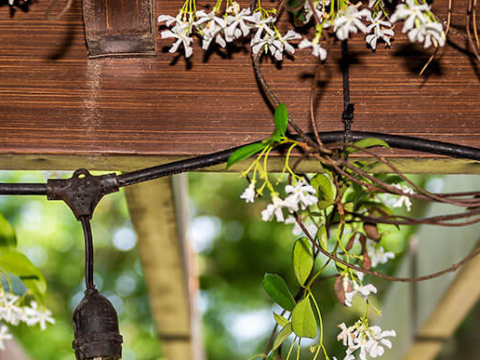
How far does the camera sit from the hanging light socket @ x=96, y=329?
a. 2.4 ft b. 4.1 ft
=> b
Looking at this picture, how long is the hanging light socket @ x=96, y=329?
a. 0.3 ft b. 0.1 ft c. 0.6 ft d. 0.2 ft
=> d
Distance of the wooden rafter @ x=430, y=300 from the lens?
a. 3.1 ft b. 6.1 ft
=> b
